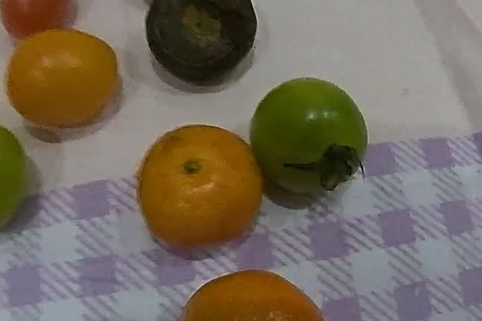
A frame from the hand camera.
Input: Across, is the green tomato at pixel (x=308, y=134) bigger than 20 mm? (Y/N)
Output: Y
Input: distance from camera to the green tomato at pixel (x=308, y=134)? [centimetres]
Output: 12.6
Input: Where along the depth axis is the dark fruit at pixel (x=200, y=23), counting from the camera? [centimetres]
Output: 14.6
